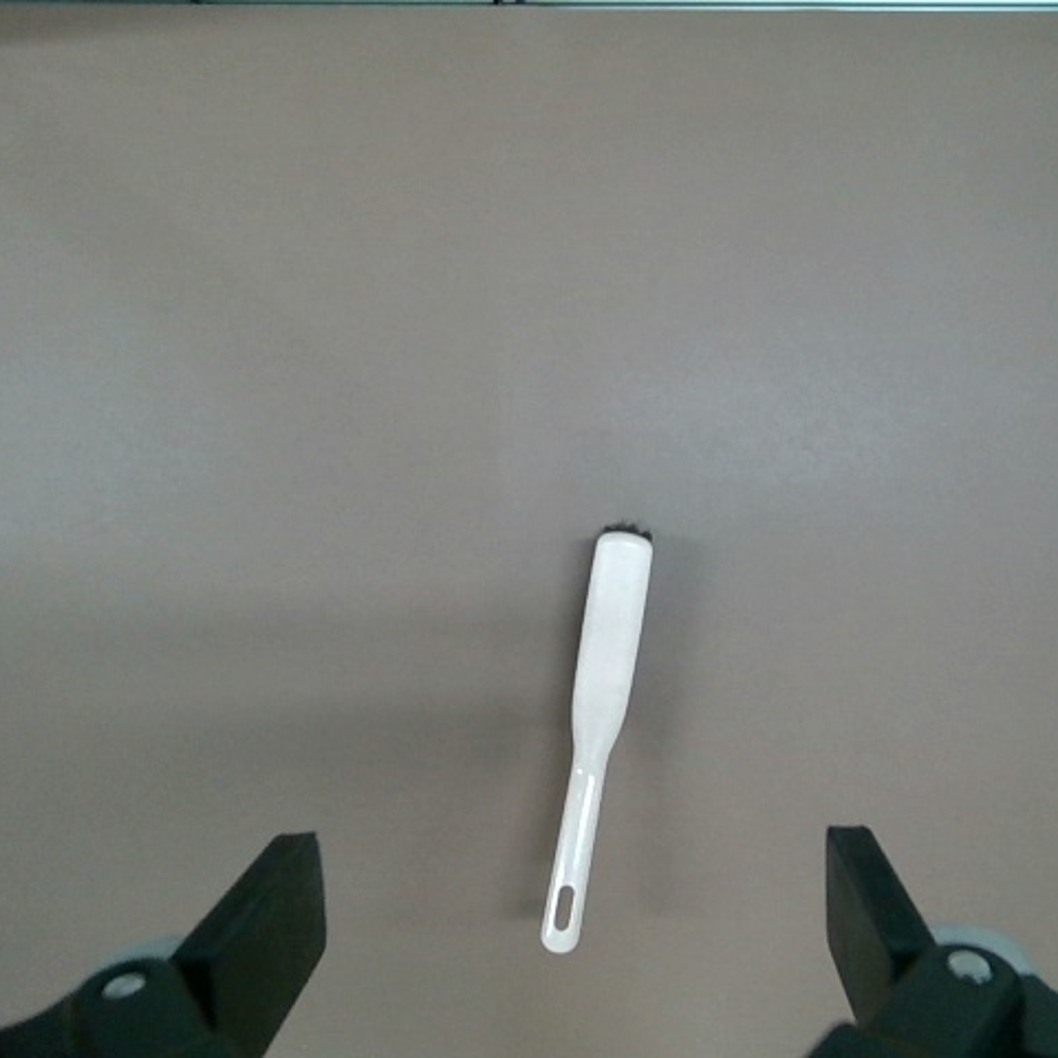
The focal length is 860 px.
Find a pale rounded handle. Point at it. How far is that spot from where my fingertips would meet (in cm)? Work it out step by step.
Where the fingertips would meet: at (575, 843), depth ≈ 16.4 cm
Pale rounded handle: at (585, 787), depth ≈ 59.6 cm
Ahead = object depth - fingertip depth = 59.6 - 16.4 = 43.2 cm
Right of the fingertips ≈ -2.2 cm
Down from the fingertips ≈ 11.9 cm
Straight-line distance = √(ahead² + right² + down²) = √(43.2² + (-2.2)² + 11.9²) = 44.9 cm
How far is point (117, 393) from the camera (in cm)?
62.2
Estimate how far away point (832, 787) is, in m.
0.636
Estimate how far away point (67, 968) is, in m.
0.643
